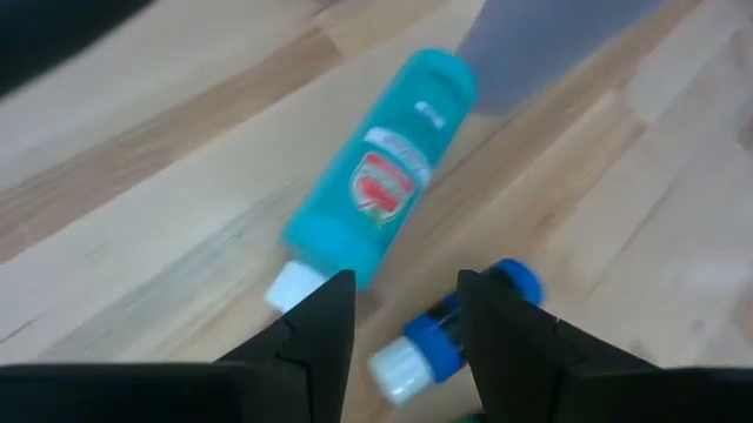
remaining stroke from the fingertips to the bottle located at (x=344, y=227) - 6.1 cm.
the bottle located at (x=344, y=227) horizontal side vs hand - Left.
